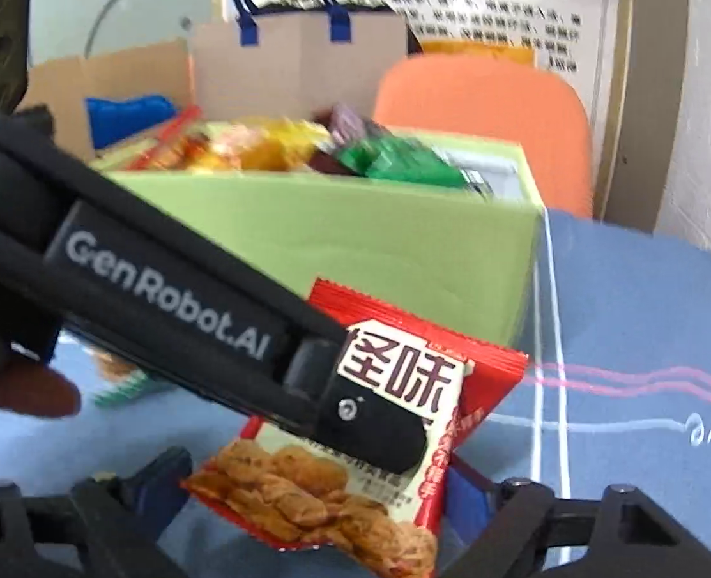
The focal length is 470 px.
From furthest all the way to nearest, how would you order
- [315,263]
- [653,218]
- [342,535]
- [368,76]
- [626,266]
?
1. [653,218]
2. [368,76]
3. [626,266]
4. [315,263]
5. [342,535]

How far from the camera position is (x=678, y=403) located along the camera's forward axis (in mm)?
229

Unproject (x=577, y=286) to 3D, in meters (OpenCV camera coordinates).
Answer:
(0.171, -0.005, 0.343)

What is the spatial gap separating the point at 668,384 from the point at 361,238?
205 mm

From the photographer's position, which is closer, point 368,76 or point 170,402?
point 170,402

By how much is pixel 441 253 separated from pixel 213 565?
0.169 m

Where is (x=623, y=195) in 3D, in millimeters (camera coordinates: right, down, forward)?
(633, -234, 996)

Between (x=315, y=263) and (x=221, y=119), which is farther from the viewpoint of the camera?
(x=221, y=119)

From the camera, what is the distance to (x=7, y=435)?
19.5cm

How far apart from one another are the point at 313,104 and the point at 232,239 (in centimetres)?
68.9

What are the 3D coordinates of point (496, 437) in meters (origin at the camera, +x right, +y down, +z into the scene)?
(0.067, 0.068, 0.212)

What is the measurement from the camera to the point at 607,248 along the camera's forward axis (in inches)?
16.31

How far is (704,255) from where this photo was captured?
1.395 ft

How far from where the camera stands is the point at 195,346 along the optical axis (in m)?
0.078

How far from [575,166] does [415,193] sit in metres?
0.581

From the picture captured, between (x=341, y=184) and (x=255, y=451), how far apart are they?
134 millimetres

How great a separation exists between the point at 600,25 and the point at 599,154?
30.2 centimetres

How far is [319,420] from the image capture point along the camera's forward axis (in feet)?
0.324

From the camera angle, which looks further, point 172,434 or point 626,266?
point 626,266

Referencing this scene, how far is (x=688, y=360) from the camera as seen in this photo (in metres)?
0.264

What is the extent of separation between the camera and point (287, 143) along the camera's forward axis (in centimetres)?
30.9

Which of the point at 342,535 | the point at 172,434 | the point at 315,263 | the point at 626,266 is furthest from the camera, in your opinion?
the point at 626,266

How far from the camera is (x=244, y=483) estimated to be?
5.00 inches
